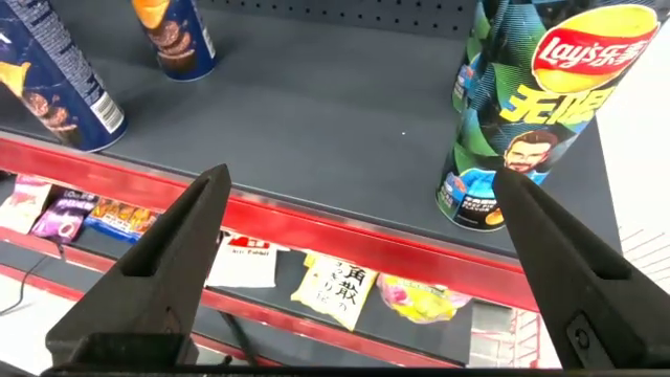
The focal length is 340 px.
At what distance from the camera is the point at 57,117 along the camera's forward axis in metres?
0.289

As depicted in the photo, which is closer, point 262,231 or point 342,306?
point 262,231

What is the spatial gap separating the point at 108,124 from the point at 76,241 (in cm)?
58.0

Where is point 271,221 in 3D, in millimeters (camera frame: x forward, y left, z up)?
(297, 52, -28)

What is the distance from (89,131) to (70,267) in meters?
1.118

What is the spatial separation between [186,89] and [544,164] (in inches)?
14.16

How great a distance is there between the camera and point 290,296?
65.9 cm

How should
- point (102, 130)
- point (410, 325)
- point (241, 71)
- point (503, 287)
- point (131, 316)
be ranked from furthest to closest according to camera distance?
point (410, 325) > point (241, 71) > point (102, 130) > point (503, 287) > point (131, 316)

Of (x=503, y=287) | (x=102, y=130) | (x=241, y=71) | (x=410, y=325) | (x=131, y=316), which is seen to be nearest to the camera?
(x=131, y=316)

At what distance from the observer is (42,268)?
3.827 feet

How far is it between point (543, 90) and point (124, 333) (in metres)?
0.186

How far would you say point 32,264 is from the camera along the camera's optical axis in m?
1.174

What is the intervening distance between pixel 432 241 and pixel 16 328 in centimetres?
150.9

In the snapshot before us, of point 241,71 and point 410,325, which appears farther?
point 410,325

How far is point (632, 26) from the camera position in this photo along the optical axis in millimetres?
132

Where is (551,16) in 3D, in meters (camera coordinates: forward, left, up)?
(0.140, -0.090, 0.071)

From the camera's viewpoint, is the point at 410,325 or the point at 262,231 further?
the point at 410,325

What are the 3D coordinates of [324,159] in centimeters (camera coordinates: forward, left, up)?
(31.7, 0.7, 2.7)

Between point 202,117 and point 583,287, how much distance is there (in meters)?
0.354

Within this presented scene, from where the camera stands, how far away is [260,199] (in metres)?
0.295

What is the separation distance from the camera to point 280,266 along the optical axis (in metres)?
0.691

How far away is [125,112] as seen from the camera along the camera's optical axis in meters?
0.372

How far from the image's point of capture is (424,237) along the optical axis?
270mm
